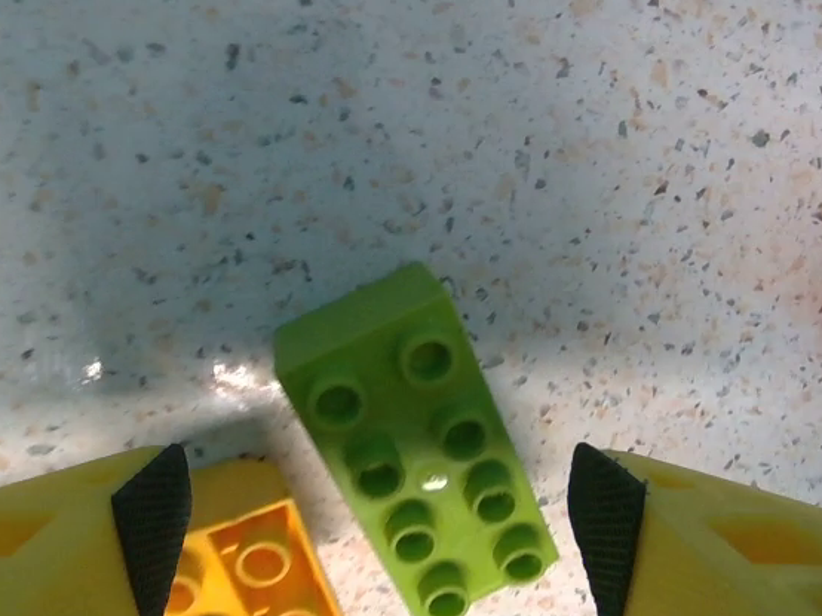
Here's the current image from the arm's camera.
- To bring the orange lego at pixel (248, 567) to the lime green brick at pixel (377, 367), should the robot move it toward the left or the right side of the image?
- right
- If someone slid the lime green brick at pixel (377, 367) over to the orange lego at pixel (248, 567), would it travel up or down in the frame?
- down
